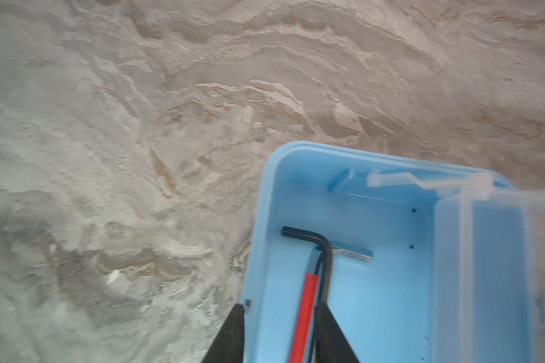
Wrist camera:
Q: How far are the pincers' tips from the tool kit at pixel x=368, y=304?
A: about 5in
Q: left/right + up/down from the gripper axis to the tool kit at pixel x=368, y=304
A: right by 3in, down by 3in
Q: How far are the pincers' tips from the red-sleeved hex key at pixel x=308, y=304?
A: about 4in
